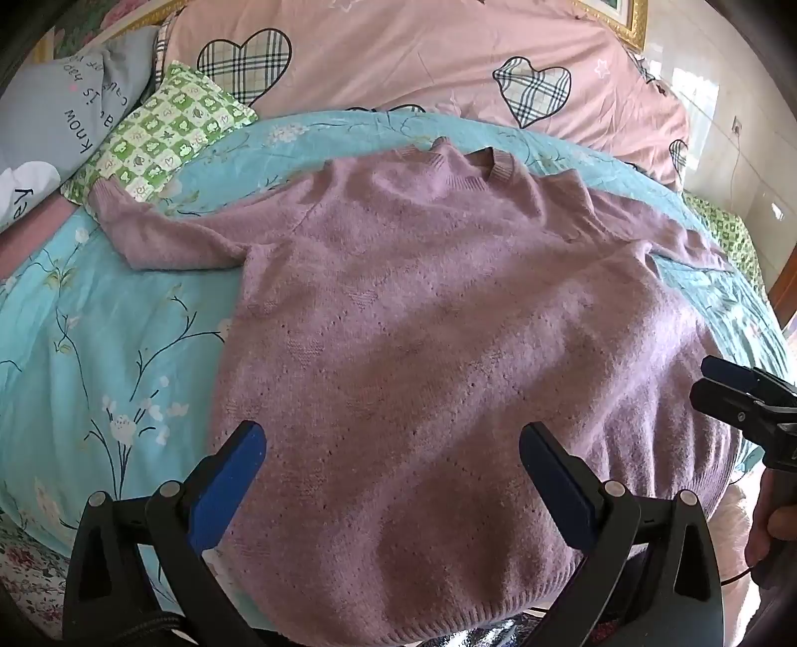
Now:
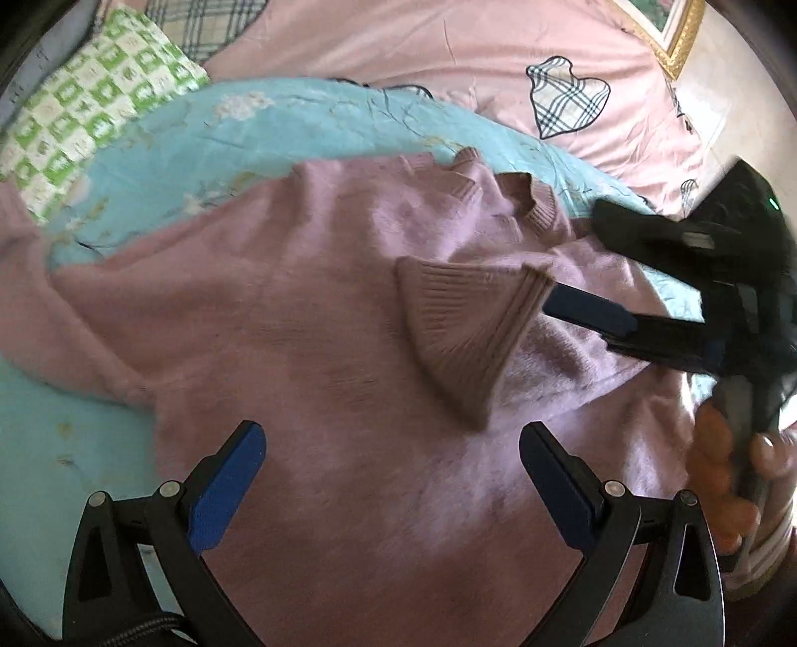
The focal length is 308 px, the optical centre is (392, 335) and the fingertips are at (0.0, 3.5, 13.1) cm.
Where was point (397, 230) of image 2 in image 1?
[388, 184]
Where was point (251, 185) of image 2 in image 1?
[300, 176]
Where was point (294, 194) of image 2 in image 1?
[326, 175]
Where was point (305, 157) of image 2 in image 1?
[333, 157]
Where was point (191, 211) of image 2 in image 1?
[262, 192]
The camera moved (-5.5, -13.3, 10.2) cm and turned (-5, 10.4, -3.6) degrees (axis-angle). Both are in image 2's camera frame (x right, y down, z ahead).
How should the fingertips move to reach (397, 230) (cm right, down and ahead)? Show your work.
Same point in image 1: (388, 184)
Lens distortion: too large to triangulate
Depth by eye ≈ 20.7 cm
Right of the camera ≈ 0.3 cm
Down from the camera ≈ -7.3 cm
Offset = (right, down, depth) - fingertips = (0.3, -7.3, 20.7) - (0.0, 3.5, 13.1) = (0.3, -10.8, 7.6) cm
Between the fingers? no
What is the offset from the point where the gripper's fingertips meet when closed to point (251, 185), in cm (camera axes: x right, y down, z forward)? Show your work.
Same point in image 1: (300, 176)
Lens distortion: too large to triangulate
Depth by eye ≈ 23.3 cm
Right of the camera ≈ -12.7 cm
Down from the camera ≈ -13.5 cm
Offset = (right, down, depth) - fingertips = (-12.7, -13.5, 23.3) - (0.0, 3.5, 13.1) = (-12.7, -17.0, 10.2) cm
Between the fingers? no
